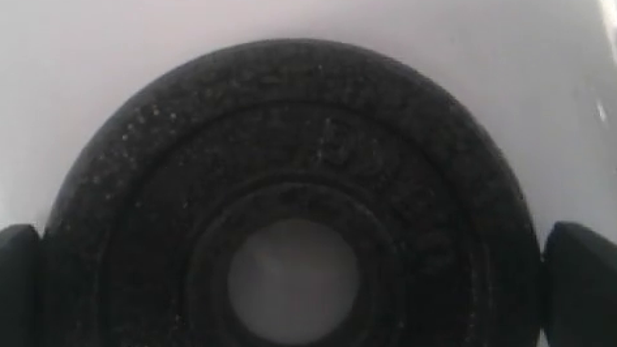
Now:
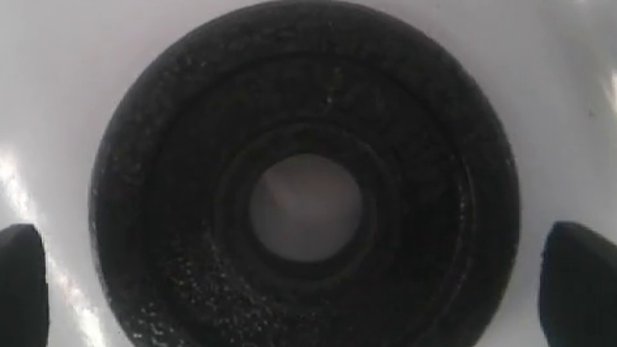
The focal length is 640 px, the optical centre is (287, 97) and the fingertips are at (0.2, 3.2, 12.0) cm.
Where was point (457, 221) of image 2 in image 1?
[469, 294]
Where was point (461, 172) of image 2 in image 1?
[472, 237]
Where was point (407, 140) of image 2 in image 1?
[410, 200]
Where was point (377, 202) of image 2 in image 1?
[378, 274]
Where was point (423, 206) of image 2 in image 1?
[430, 278]
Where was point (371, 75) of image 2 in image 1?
[367, 125]
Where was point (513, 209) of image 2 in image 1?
[533, 281]
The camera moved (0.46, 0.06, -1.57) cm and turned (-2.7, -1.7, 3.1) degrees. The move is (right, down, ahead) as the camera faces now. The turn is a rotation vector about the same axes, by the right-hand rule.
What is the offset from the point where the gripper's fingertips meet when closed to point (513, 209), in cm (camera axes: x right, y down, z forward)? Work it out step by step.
Match in image 1: (533, 281)
Lens distortion: small
With the camera's turn undone = (533, 281) rotated by (2.7, 1.7, -3.1) degrees = (561, 237)
Disparity in x = 561 - 513 = 48 px
Pixels from centre = 561 - 287 = 274 px
Depth = (focal length * move right - pixels from centre * move ahead) / disparity = (640 * 0.46 - 274 * (-1.57)) / 48 = (294.4 - (-430.18)) / 48 = 724.58 / 48 = 15.1 cm
Right of the camera = (x - centre x) * depth / focal length = (513 - 287) * 15.1 / 640 = 5.3 cm
Down from the camera = (y - centre y) * depth / focal length = (209 - 97) * 15.1 / 640 = 2.6 cm
From the fingertips = (right, down, depth) - fingertips = (5.3, 2.6, 15.1) - (0.2, 3.2, 12.0) = (5.1, -0.6, 3.1) cm
Between the fingers? no
